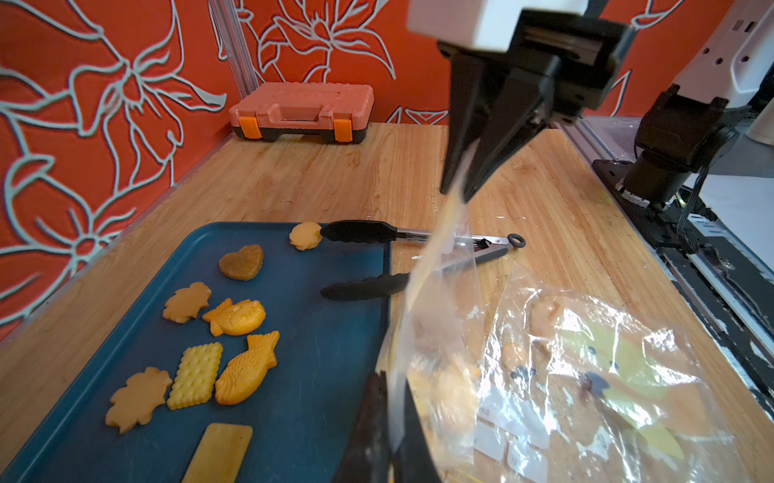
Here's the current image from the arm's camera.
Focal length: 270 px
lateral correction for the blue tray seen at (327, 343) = Left
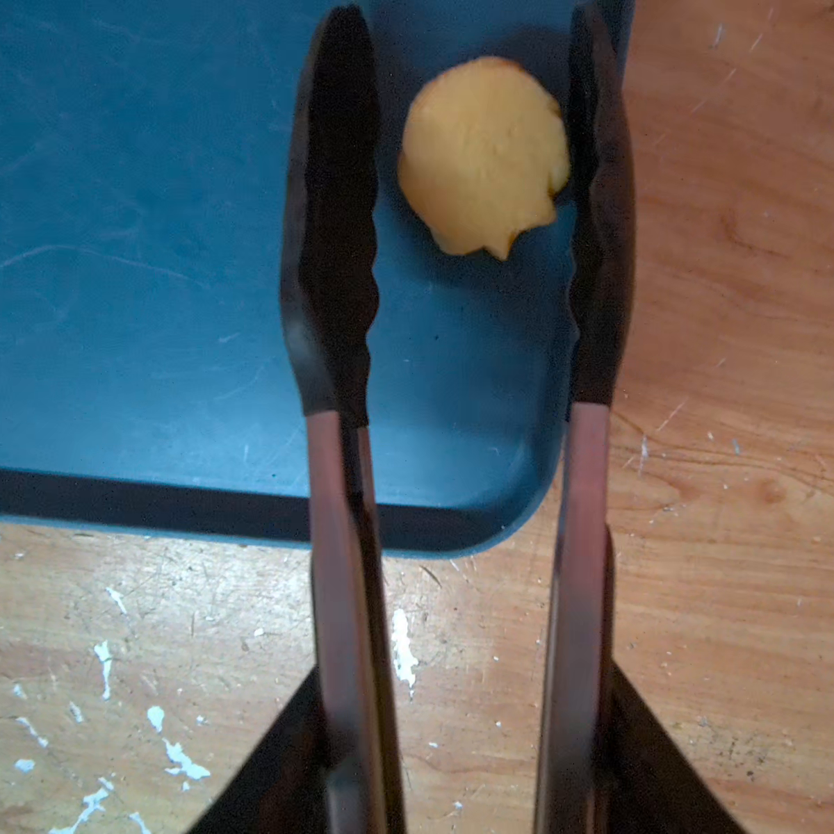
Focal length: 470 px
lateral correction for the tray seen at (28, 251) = Left
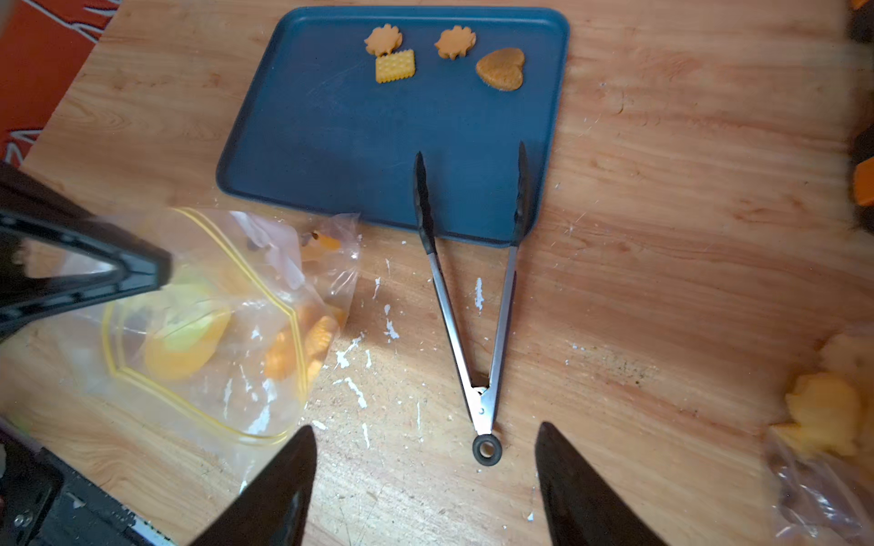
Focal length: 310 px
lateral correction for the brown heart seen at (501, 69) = Right
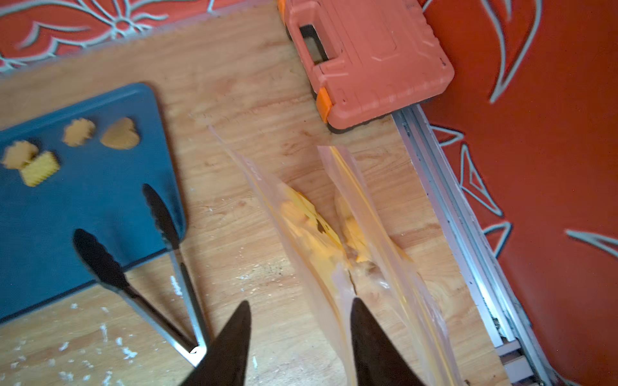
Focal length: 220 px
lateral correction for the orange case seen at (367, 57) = Right
